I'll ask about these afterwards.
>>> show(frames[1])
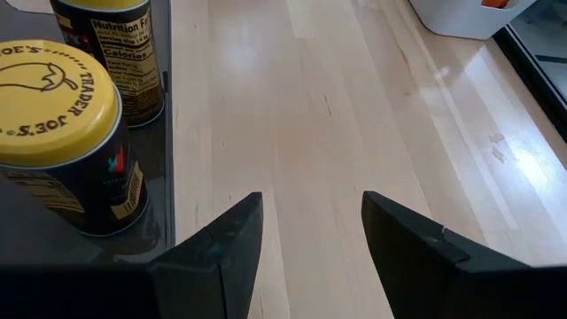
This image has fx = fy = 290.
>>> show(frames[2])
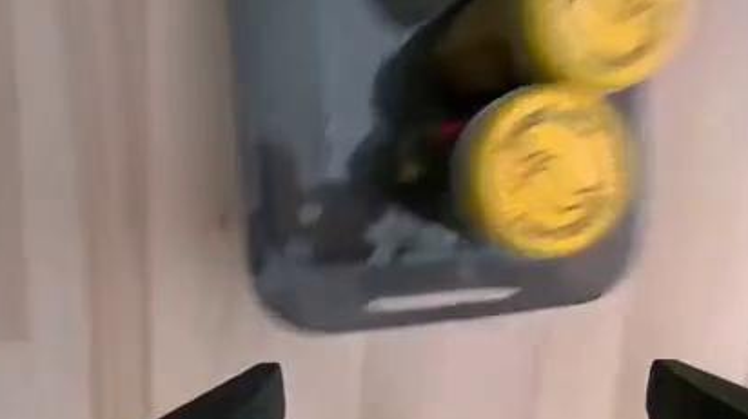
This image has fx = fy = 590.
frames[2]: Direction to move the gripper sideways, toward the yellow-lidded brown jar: right.
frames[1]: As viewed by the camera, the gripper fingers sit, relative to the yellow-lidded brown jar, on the right.
